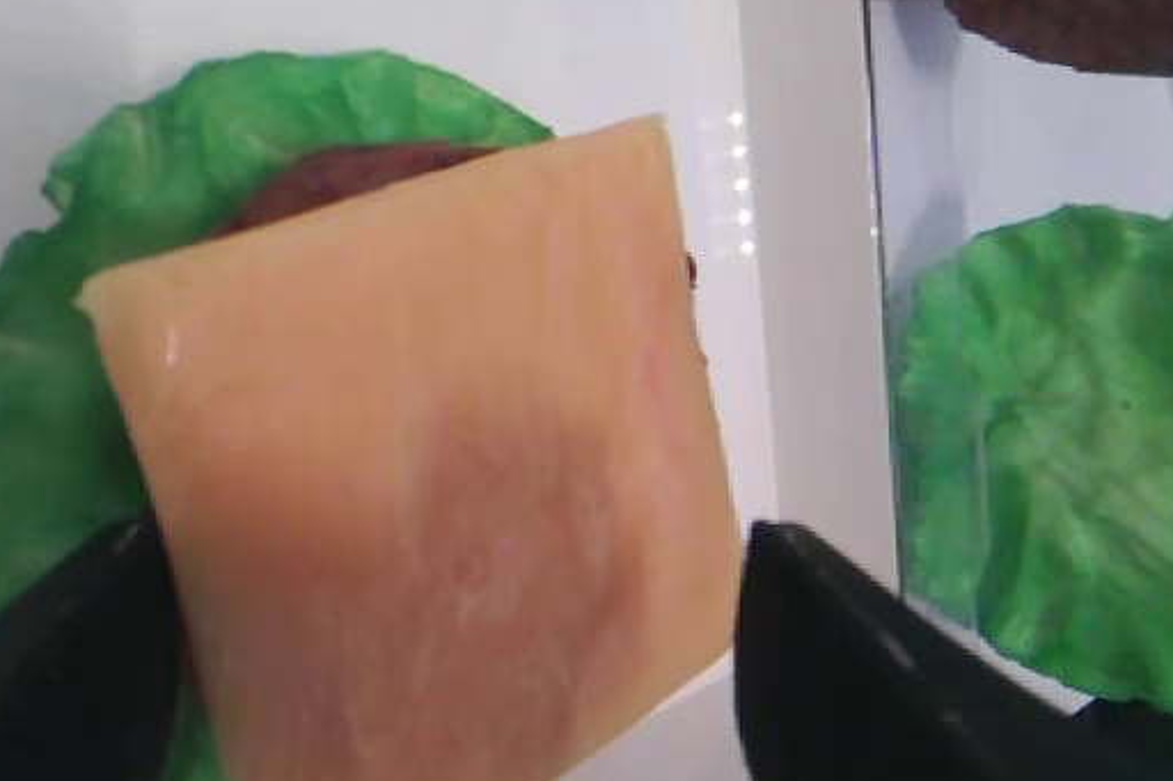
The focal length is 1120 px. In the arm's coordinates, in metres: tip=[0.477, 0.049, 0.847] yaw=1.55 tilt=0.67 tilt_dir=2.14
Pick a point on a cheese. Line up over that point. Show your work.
Cheese: at (429, 564)
Spot straight below the gripper: (388, 537)
Gap right in the image ~ 0.006 m
Gap up in the image ~ -0.004 m
Image right, in the arm's axes = (cos(yaw), sin(yaw)) = (cos(1.55), sin(1.55)) = (0.021, 1.000)
Image up, in the arm's axes = (-sin(yaw), cos(yaw)) = (-1.000, 0.021)
Move = gap right * image right + gap up * image up = 0.006 * (0.021, 1.000) + (-0.004) * (-1.000, 0.021) = (0.004, 0.006) m
Goal = tip + move = (0.477, 0.049) + (0.004, 0.006) = (0.481, 0.055) m
Distance to move = sqrt(0.004**2 + 0.006**2) = 0.007 m
Lined up to begin with (within 0.02 m)? 0.007 < 0.02, so yes
